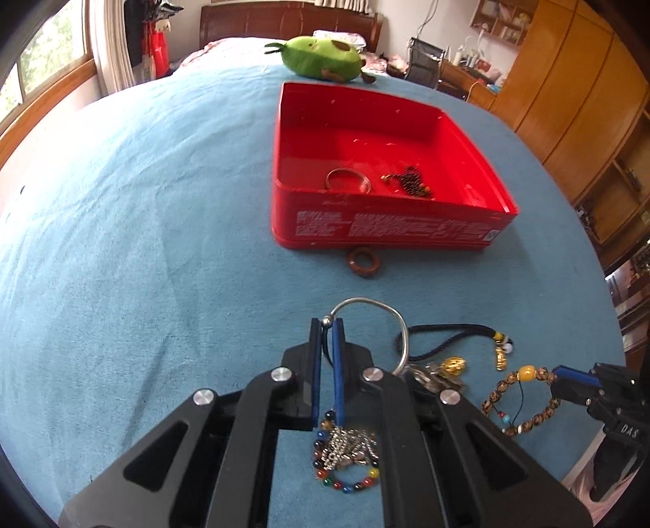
The depth of the spot at pixel (433,207) is 0.18 metres.
The blue cloth @ (142,243) has a depth from the camera of 0.19 metres.
Subtracting the depth of the spot at pixel (236,248) from that of the spot at pixel (445,87) gives 1.39 metres.
Of the spot at pixel (408,218) and the spot at pixel (261,393), the one farther from the camera is the spot at pixel (408,218).
Measured from the camera, the red box @ (389,231) is 0.20 metres away.
By my estimate, the spot at pixel (257,120) is 0.31 metres from the camera.
